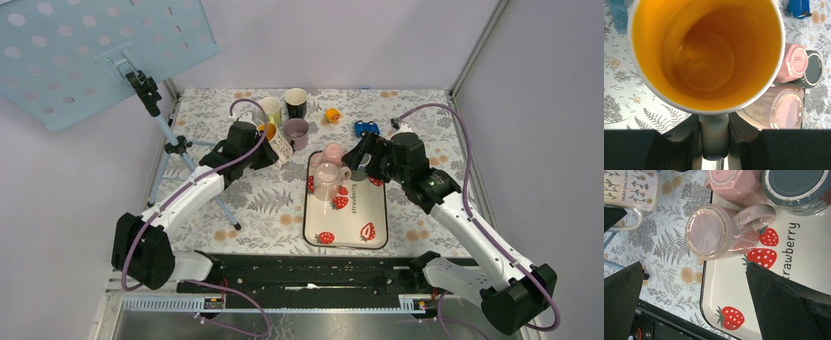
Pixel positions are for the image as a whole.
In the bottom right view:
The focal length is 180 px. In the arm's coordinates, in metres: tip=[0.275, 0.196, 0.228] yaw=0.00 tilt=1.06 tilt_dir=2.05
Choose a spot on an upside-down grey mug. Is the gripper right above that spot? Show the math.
Upside-down grey mug: at (801, 173)
Going straight down, the gripper lands at: (774, 253)
Gap right in the image ≈ 0.057 m
Gap up in the image ≈ 0.102 m
Image right, in the arm's axes = (cos(yaw), sin(yaw)) = (cos(0.00), sin(0.00)) = (1.000, 0.000)
Image up, in the arm's axes = (-sin(yaw), cos(yaw)) = (0.000, 1.000)
Move = gap right × image right + gap up × image up = 0.057 × (1.000, 0.000) + 0.102 × (0.000, 1.000) = (0.057, 0.102) m
New position = tip + move = (0.275, 0.196) + (0.057, 0.102) = (0.332, 0.298) m
Distance to move = √(0.057² + 0.102²) = 0.117 m
Lined up (within 0.02 m)? 0.117 ≥ 0.02, so no
